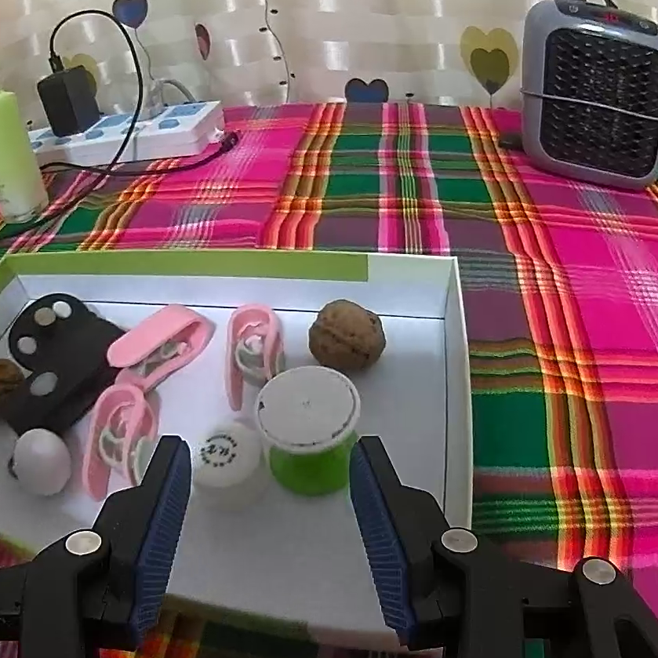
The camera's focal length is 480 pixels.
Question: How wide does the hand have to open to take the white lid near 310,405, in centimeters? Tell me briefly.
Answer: In reality, the white lid near 310,405 is 3.3cm wide.

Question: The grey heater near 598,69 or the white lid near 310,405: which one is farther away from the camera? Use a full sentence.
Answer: Of the grey heater near 598,69 and the white lid near 310,405, the more distant from the viewpoint is the grey heater.

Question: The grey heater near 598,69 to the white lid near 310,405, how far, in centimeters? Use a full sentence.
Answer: A string stretched from the grey heater near 598,69 to the white lid near 310,405 would measure 29.4cm.

